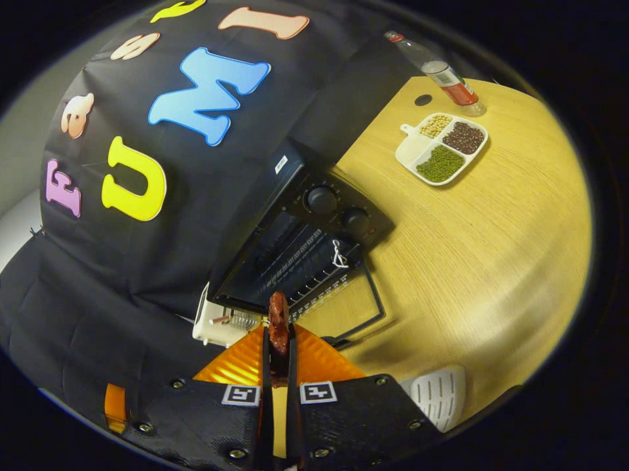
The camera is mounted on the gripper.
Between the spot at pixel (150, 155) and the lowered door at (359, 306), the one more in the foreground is the lowered door at (359, 306).
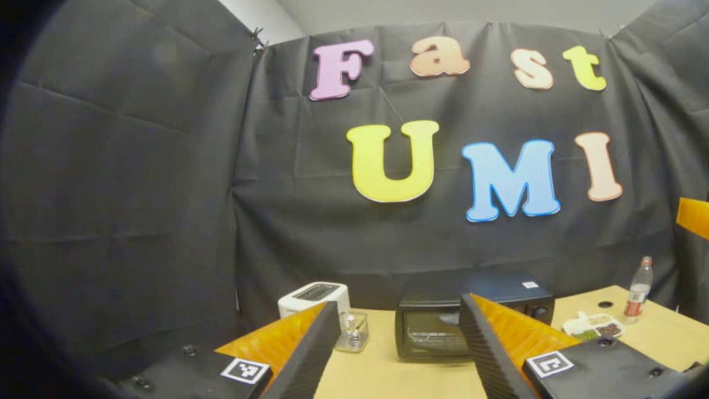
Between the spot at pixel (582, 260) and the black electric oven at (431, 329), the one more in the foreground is the black electric oven at (431, 329).
